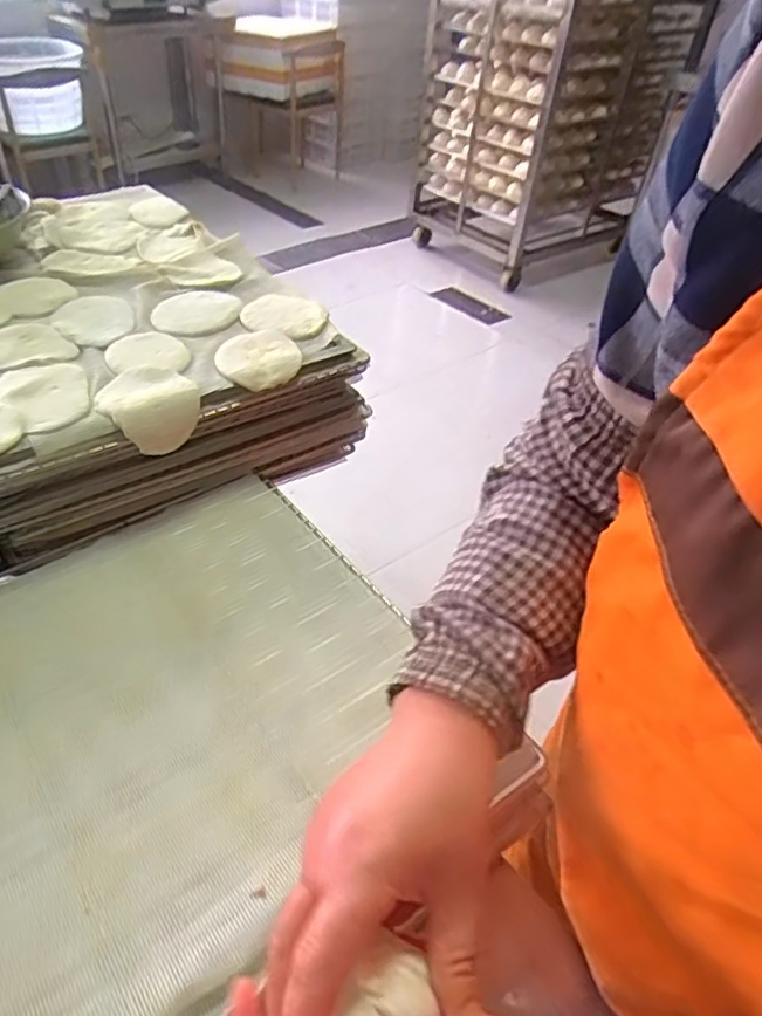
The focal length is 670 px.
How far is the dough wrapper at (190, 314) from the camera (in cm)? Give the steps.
Edges: (150, 314), (239, 314)
Physical span ≈ 9.9 cm
Apparent span = 239 - 150 = 89 px
Depth = focal length * physical span / apparent span = 670 * 9.9 / 89 = 74.5 cm
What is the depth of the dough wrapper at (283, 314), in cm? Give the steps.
Edges: (243, 307), (326, 326)
Physical span ≈ 9.4 cm
Apparent span = sqrt((326 - 243)^2 + (326 - 307)^2) = 85 px
Depth = focal length * physical span / apparent span = 670 * 9.4 / 85 = 74.1 cm
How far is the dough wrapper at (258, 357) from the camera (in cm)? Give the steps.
Edges: (213, 361), (302, 361)
Physical span ≈ 8.9 cm
Apparent span = 302 - 213 = 89 px
Depth = focal length * physical span / apparent span = 670 * 8.9 / 89 = 67.0 cm
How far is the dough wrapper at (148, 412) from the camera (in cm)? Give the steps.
Edges: (94, 404), (201, 404)
Physical span ≈ 10.1 cm
Apparent span = 201 - 94 = 107 px
Depth = focal length * physical span / apparent span = 670 * 10.1 / 107 = 63.2 cm
